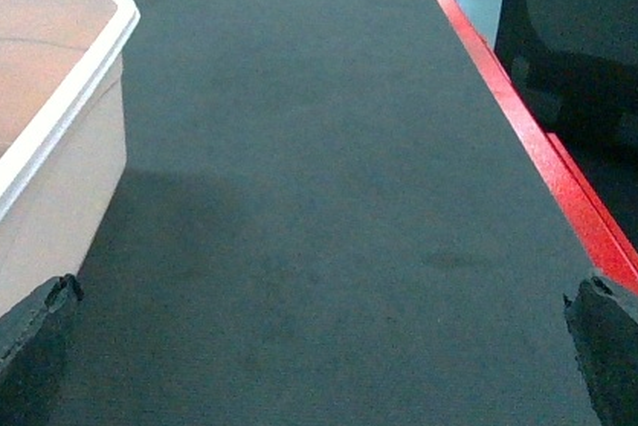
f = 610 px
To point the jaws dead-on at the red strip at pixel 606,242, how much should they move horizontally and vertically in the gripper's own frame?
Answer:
23.8 centimeters to the right, 20.9 centimeters down
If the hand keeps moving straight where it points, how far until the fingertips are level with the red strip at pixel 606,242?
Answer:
28.2 centimeters
